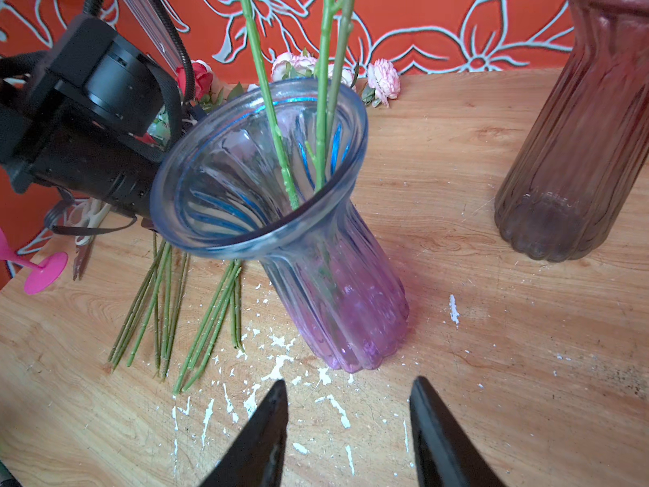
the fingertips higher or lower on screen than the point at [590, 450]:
Higher.
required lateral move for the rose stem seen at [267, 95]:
Left.
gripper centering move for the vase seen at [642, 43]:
Right by 0.15 metres; up by 0.11 metres.
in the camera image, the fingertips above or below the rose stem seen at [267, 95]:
Below.
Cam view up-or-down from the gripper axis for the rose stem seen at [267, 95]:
Up.
